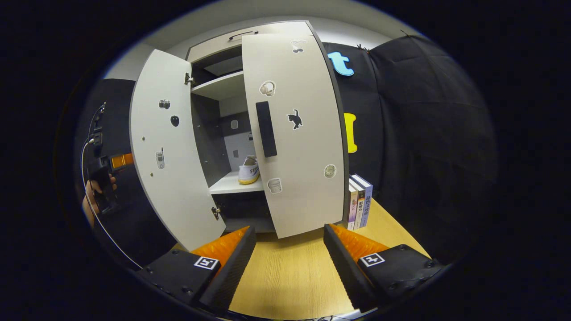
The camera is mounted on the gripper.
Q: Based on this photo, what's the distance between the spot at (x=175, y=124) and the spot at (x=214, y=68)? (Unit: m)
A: 0.420
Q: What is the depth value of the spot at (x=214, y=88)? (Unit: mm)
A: 457
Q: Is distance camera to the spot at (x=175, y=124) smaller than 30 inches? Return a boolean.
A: True
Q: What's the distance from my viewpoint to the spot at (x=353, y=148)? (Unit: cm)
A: 85.5
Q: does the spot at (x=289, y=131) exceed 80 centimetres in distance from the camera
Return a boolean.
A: False
